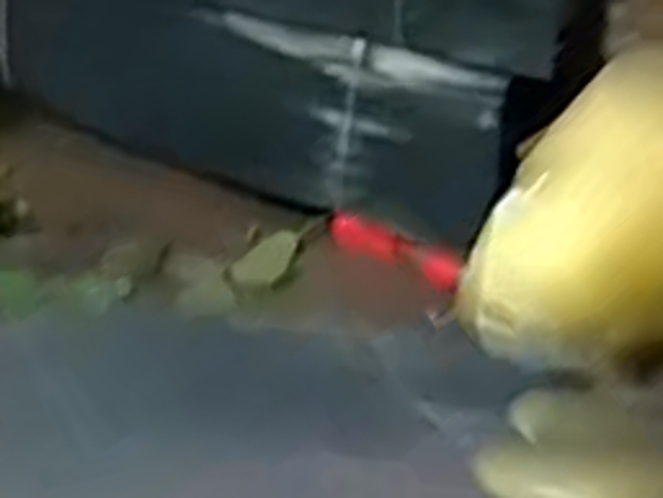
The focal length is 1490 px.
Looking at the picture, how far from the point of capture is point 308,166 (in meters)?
1.166

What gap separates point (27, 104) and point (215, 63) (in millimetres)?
206

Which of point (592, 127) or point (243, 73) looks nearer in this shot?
point (592, 127)

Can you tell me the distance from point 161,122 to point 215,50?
88 millimetres

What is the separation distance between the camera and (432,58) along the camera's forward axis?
3.580 feet

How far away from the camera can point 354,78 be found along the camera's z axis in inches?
44.18

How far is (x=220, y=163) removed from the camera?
120.2 centimetres

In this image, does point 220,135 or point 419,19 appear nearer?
point 419,19

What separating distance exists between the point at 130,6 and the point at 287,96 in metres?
0.152

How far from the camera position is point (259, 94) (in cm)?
116.4

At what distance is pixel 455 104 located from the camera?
1103 millimetres

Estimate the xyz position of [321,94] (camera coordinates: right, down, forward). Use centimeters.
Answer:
(-0.8, -11.9, 113.9)

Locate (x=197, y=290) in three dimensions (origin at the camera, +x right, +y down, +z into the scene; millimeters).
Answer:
(-99, 30, 1104)

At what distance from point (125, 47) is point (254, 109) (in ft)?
0.402

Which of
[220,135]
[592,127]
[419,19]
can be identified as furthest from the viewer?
[220,135]

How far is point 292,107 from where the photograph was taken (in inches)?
45.44

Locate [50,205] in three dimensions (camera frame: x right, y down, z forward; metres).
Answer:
(-0.229, -0.036, 1.206)

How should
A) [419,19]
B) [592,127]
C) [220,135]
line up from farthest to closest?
1. [220,135]
2. [419,19]
3. [592,127]

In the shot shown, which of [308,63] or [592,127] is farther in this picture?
[308,63]

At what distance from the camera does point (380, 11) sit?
3.576ft

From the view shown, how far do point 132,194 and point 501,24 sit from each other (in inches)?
13.28

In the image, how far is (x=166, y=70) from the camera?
119.4 cm

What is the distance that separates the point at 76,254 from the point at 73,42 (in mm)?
175
